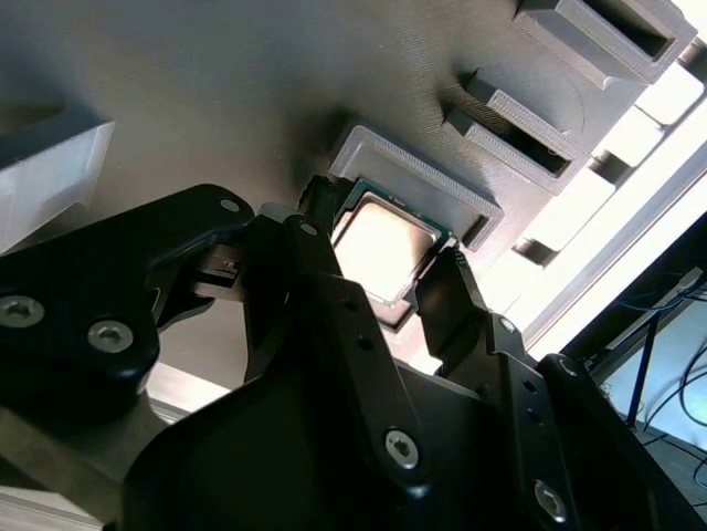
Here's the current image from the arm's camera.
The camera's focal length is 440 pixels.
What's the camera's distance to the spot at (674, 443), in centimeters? approximately 152.7 cm
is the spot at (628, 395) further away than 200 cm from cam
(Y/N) N
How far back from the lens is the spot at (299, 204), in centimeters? approximately 14.8 cm
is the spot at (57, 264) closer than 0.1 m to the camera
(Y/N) Y
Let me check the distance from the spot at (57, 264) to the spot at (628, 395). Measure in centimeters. approximately 141.8 cm
